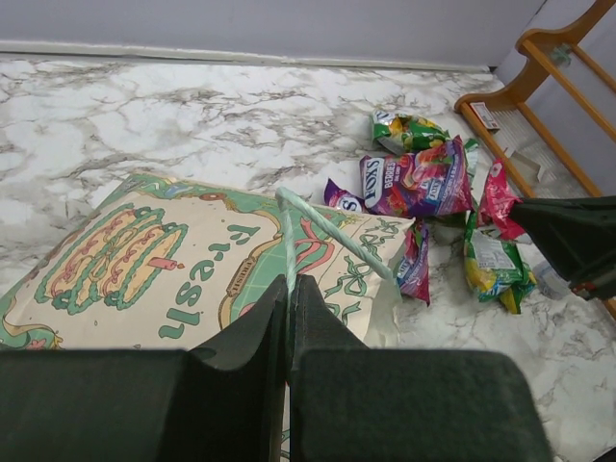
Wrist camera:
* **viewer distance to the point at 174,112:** 21.3 inches
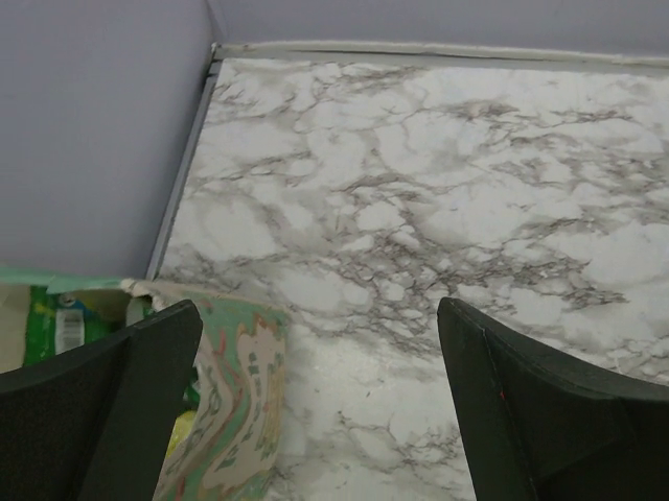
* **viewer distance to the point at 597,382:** 2.8 inches
